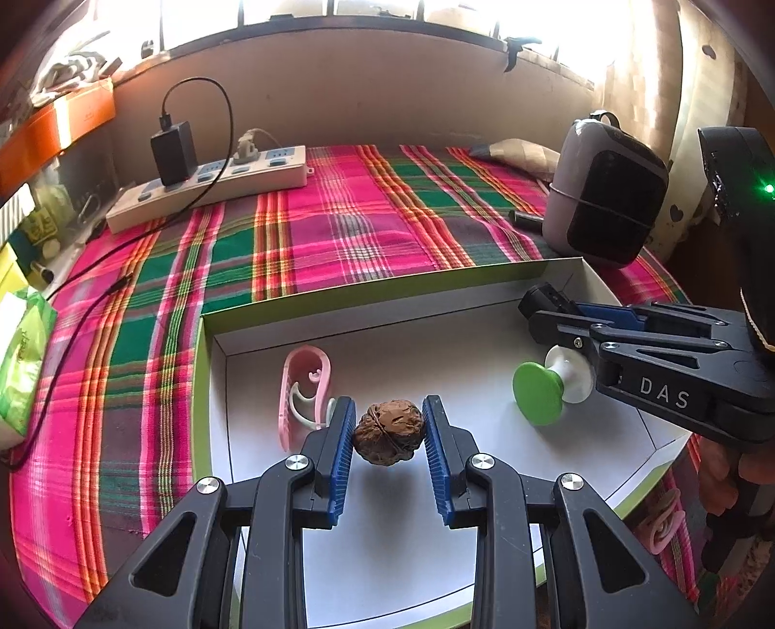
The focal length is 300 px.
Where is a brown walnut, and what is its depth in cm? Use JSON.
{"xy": [389, 432], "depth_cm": 9.6}
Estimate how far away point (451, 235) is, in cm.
23.6
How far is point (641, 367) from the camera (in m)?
0.07
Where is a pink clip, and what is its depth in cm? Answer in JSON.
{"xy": [304, 387], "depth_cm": 13.0}
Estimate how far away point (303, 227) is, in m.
0.23
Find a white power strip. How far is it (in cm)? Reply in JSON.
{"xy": [262, 178], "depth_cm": 25.6}
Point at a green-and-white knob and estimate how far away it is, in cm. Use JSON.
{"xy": [543, 390], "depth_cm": 12.2}
